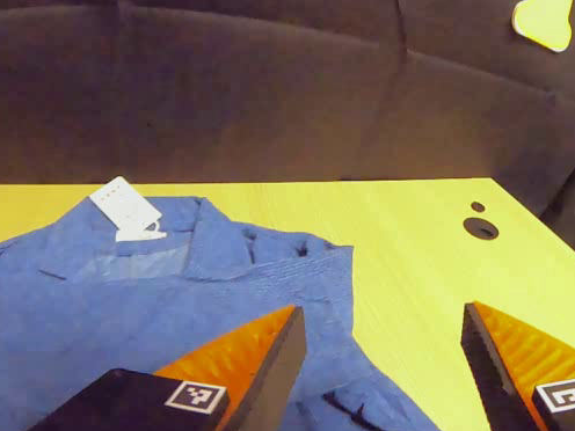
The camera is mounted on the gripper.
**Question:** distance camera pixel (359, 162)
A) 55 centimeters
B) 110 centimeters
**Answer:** A) 55 centimeters

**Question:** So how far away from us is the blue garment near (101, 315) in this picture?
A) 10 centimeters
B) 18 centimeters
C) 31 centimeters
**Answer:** C) 31 centimeters

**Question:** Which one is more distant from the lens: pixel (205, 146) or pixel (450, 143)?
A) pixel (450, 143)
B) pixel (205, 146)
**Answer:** A) pixel (450, 143)

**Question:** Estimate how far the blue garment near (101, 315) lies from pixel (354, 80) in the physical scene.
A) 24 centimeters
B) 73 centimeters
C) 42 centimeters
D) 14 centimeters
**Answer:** C) 42 centimeters

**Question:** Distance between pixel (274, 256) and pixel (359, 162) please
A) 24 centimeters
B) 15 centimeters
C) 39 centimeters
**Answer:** A) 24 centimeters

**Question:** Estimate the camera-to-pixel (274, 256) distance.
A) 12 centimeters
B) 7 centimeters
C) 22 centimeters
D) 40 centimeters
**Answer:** D) 40 centimeters

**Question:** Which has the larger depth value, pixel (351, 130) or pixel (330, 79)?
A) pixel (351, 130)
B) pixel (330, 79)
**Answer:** A) pixel (351, 130)

